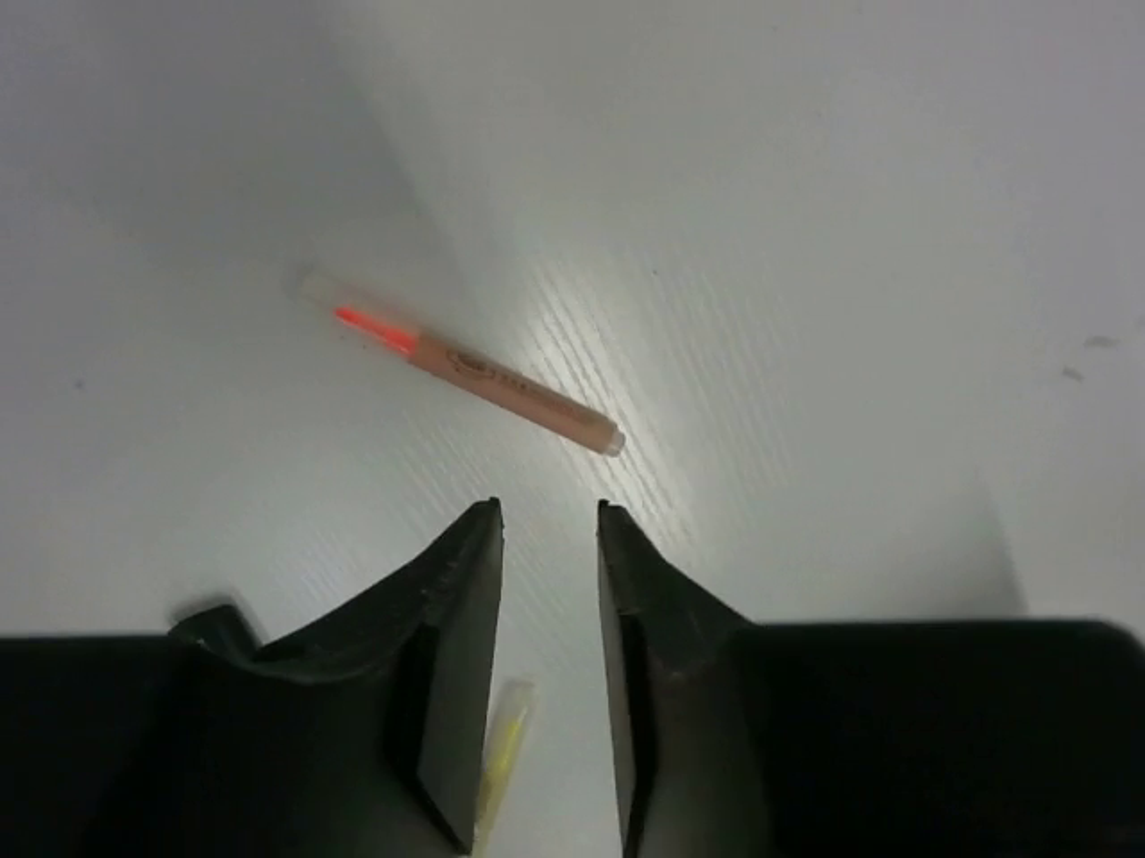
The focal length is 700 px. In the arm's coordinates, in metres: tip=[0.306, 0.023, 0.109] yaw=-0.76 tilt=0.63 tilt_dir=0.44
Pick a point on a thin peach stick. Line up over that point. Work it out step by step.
Thin peach stick: pixel (466, 367)
Where the gripper would land: (487, 406)
Offset right in the image ≈ -0.007 m
Offset up in the image ≈ 0.014 m
Image right, in the arm's axes = (cos(yaw), sin(yaw)) = (cos(-0.76), sin(-0.76)) = (0.725, -0.689)
Image up, in the arm's axes = (-sin(yaw), cos(yaw)) = (0.689, 0.725)
Move = offset right × image right + offset up × image up = -0.007 × (0.725, -0.689) + 0.014 × (0.689, 0.725) = (0.005, 0.015) m
Goal = tip + move = (0.306, 0.023) + (0.005, 0.015) = (0.311, 0.038) m
Distance to move = √(0.005² + 0.015²) = 0.016 m
Lined up before moving (within 0.02 m)? 0.016 < 0.02, so yes
